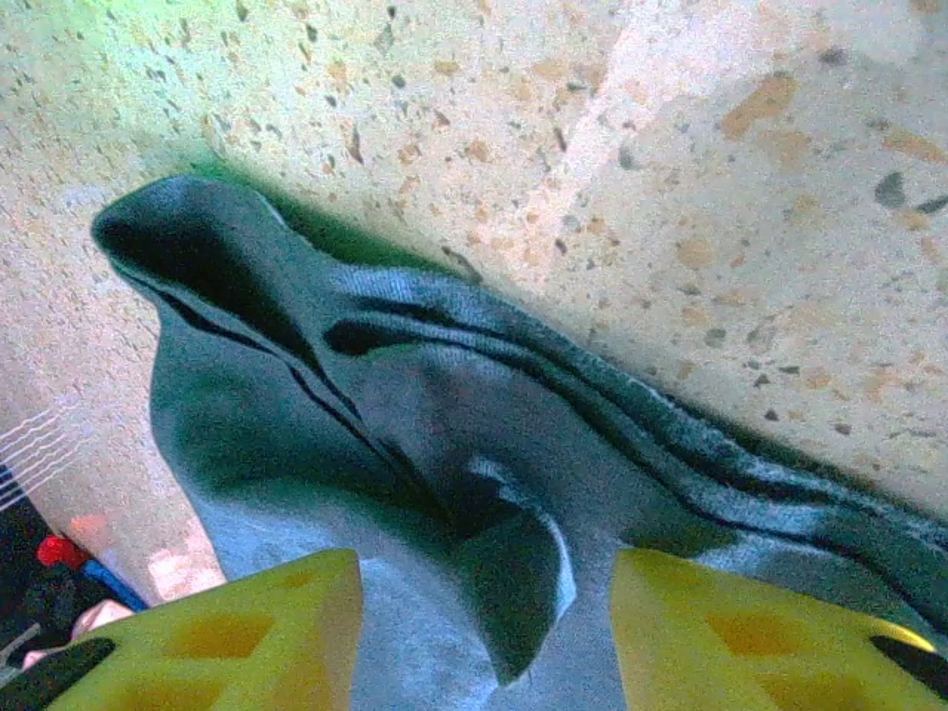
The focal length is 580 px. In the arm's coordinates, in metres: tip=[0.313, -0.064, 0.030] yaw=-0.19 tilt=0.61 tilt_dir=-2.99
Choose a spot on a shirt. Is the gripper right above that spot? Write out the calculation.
Shirt: at (520, 565)
Spot straight below the gripper: (492, 565)
Error right in the image ≈ 0.003 m
Error up in the image ≈ -0.004 m
Image right, in the arm's axes = (cos(yaw), sin(yaw)) = (cos(-0.19), sin(-0.19)) = (0.982, -0.189)
Image up, in the arm's axes = (-sin(yaw), cos(yaw)) = (0.189, 0.982)
Move = error right × image right + error up × image up = 0.003 × (0.982, -0.189) + (-0.004) × (0.189, 0.982) = (0.002, -0.004) m
Target = tip + move = (0.313, -0.064) + (0.002, -0.004) = (0.315, -0.068) m
Distance to move = √(0.002² + (-0.004)²) = 0.004 m
Lined up (within 0.02 m)? 0.004 < 0.02, so yes
